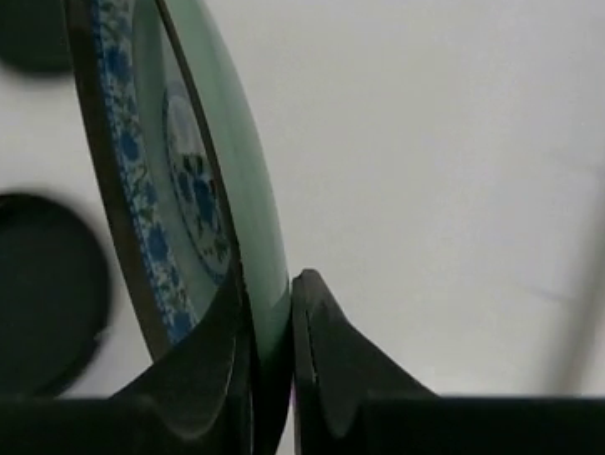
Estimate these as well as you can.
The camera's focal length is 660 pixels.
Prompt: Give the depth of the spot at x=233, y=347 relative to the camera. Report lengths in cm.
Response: 10.0

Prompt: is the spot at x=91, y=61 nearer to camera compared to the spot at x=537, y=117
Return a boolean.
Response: True

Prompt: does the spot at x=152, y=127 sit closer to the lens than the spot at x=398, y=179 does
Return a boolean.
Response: True

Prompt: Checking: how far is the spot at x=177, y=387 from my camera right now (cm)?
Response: 8.3

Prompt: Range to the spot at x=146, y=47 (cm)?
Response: 19.0

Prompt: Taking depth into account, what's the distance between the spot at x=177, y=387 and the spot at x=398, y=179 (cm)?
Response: 37.3

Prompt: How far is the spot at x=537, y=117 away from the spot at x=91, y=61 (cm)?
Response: 33.2

